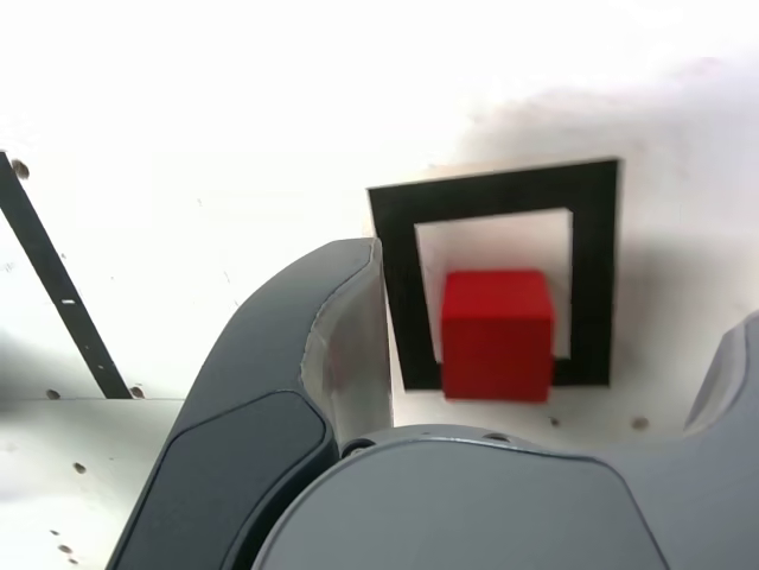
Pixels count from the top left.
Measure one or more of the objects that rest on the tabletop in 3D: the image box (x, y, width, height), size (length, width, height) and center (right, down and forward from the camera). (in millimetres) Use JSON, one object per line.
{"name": "red cube", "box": [441, 271, 113, 130], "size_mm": [40, 38, 41], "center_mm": [47, 18, 190]}

